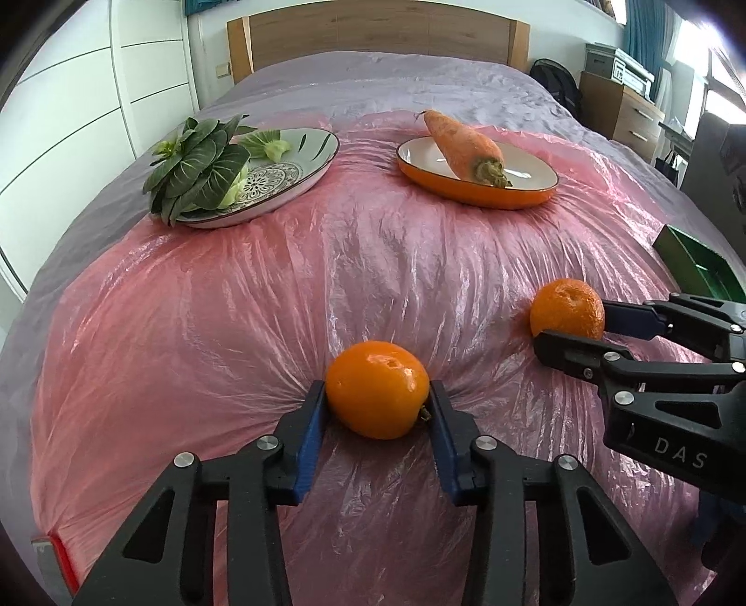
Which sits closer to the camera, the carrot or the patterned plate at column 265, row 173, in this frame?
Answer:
I'd say the carrot.
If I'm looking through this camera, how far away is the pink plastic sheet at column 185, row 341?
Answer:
Its depth is about 0.116 m.
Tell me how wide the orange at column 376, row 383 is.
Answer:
0.037 m or so.
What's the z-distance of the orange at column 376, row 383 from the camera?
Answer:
0.097 m or so.
